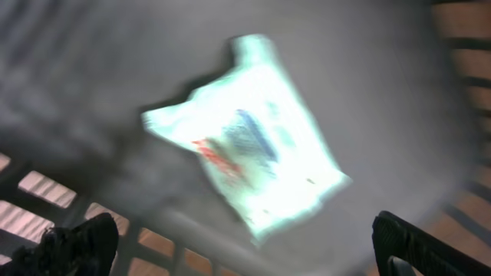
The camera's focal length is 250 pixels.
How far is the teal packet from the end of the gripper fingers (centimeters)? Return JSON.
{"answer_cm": 9}
